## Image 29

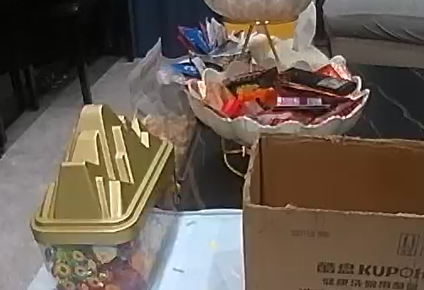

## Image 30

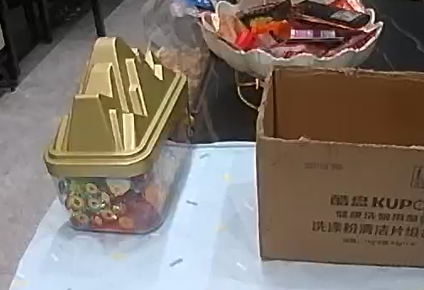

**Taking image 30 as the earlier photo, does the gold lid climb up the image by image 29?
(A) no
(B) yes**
A

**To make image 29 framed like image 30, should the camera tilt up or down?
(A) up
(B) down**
B

